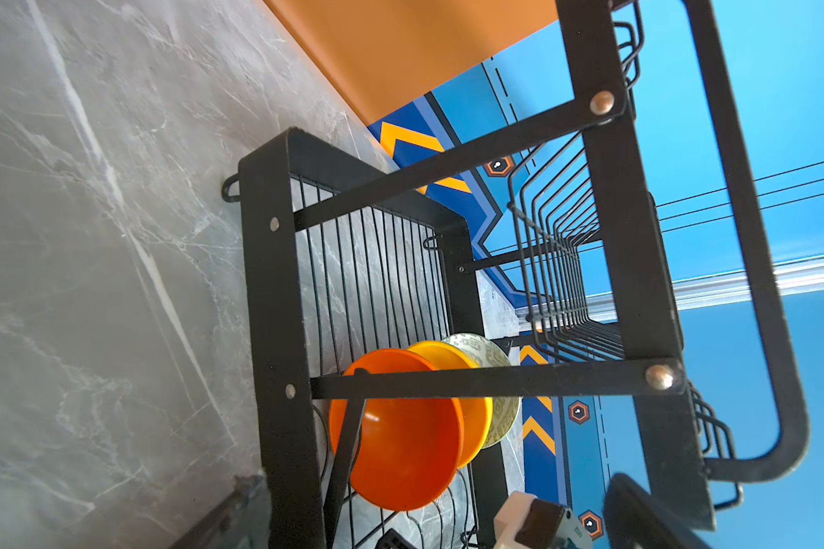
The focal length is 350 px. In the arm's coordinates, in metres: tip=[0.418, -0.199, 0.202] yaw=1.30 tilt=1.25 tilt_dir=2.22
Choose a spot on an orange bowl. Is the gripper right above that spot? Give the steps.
Orange bowl: pixel (406, 464)
Going straight down, the gripper lands at: (125, 474)
Gap right in the picture ≈ 0.158 m
Gap up in the picture ≈ -0.001 m
Picture right, in the arm's axes = (cos(yaw), sin(yaw)) = (cos(1.30), sin(1.30)) = (0.267, 0.964)
Picture up, in the arm's axes = (-sin(yaw), cos(yaw)) = (-0.964, 0.267)
Move = gap right × picture right + gap up × picture up = 0.158 × (0.267, 0.964) + (-0.001) × (-0.964, 0.267) = (0.043, 0.152) m
Goal = tip + move = (0.418, -0.199) + (0.043, 0.152) = (0.461, -0.047) m
Distance to move = √(0.043² + 0.152²) = 0.158 m
Lined up (within 0.02 m)? 0.158 ≥ 0.02, so no
